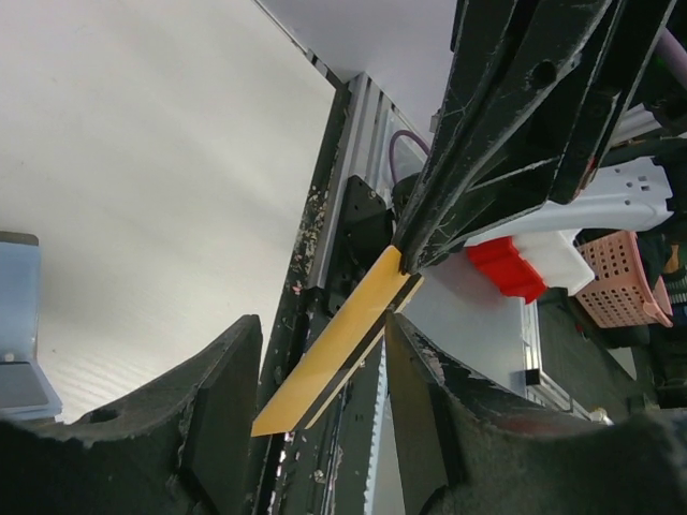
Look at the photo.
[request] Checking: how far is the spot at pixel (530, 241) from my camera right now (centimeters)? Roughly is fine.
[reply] 72
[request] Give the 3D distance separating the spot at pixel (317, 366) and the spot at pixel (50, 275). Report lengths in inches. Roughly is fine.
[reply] 9
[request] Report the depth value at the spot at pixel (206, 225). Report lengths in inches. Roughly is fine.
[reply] 16
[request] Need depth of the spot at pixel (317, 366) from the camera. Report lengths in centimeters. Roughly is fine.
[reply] 17
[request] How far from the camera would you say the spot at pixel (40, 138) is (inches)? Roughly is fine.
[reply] 13
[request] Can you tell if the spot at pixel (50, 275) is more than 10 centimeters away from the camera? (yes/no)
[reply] yes
